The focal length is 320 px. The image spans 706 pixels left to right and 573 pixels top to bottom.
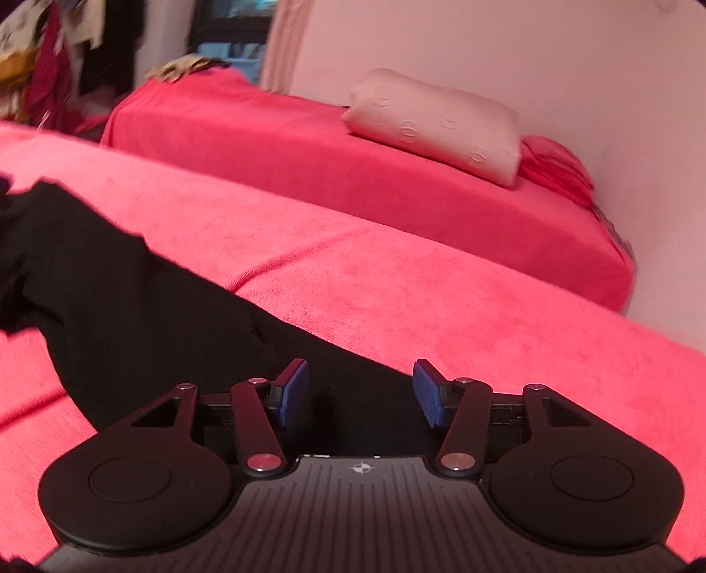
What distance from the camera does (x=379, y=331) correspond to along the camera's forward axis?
0.797 ft

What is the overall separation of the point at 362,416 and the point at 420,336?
10.2 cm

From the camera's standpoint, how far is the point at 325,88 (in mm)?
1293

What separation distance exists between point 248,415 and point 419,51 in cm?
145.2

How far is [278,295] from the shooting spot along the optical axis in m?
0.253

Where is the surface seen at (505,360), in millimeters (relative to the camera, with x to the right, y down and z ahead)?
(117, 58, 242)

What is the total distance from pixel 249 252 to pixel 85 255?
168mm

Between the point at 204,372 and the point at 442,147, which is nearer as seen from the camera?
the point at 204,372

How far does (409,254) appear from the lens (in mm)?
340

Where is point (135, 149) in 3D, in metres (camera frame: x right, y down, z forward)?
(-0.784, -0.488, 0.890)

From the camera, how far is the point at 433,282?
1.010 ft

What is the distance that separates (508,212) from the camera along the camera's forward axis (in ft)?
2.315

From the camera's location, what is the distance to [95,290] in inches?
8.05

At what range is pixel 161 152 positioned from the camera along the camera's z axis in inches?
34.21

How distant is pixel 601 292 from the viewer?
690 mm

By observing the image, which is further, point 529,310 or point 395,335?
point 529,310

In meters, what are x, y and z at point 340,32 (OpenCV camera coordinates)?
(-0.079, -1.113, 1.121)

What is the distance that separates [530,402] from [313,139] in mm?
829

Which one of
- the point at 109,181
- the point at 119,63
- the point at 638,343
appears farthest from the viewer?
the point at 119,63

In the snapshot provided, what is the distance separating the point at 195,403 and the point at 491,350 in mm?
227

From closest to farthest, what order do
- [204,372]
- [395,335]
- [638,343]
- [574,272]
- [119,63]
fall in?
[204,372]
[395,335]
[638,343]
[574,272]
[119,63]

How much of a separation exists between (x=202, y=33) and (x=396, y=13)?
1.269 meters

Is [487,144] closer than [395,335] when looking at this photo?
No
